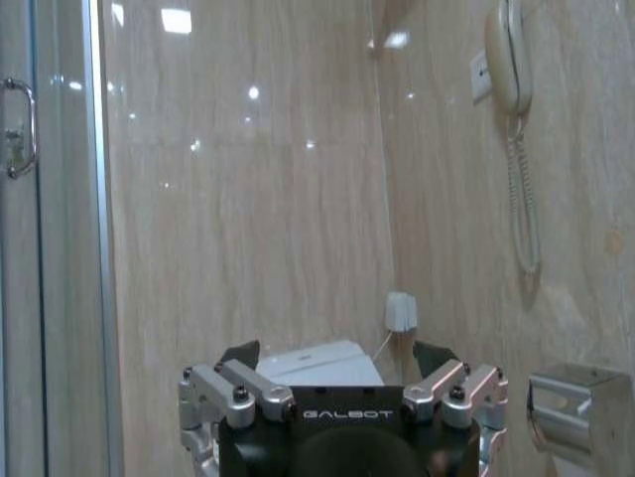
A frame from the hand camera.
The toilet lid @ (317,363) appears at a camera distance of 894mm.
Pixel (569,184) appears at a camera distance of 611mm.
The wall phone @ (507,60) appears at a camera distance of 706mm.
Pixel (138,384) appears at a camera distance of 942mm.
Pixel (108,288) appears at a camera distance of 943mm.
